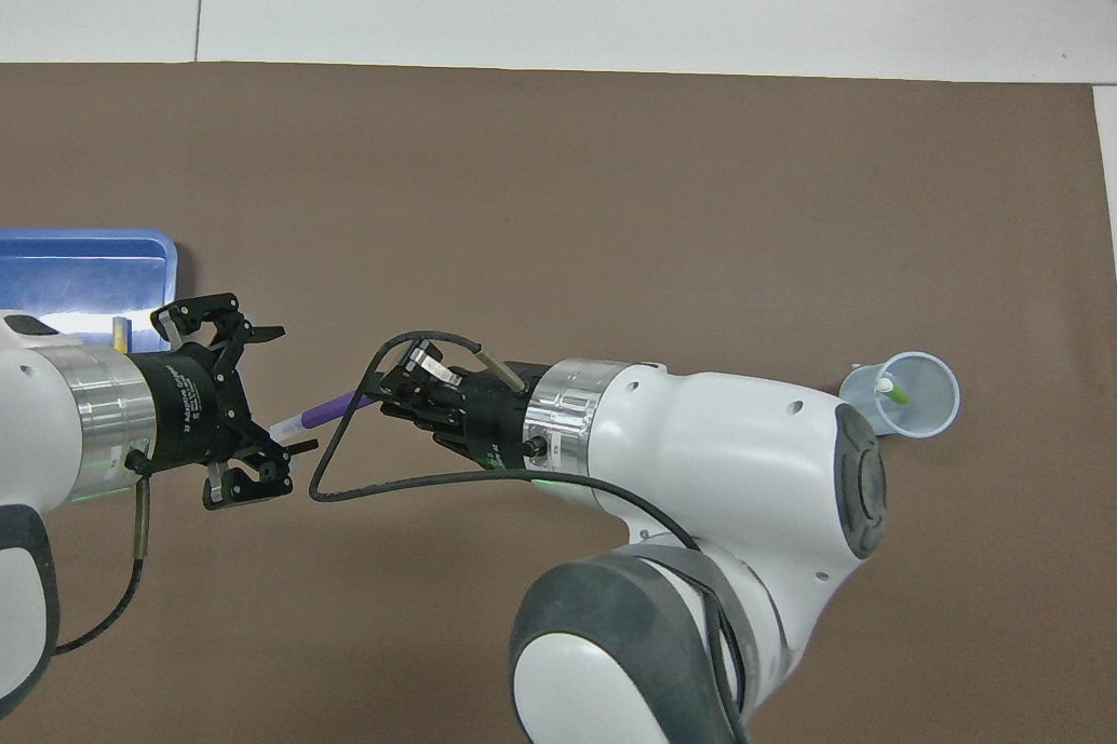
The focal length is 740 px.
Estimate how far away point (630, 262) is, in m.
0.899
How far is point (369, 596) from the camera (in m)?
0.843
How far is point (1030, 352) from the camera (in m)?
0.887
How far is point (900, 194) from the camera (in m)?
0.923
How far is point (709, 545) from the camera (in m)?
0.372
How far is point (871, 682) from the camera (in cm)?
83.1
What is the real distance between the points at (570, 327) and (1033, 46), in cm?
69.1
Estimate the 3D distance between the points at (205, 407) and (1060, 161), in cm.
103.5
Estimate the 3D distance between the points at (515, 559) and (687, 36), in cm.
68.4
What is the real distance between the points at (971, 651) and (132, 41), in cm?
124.6
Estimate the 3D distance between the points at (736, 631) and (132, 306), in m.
0.797
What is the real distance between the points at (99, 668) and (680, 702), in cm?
76.8
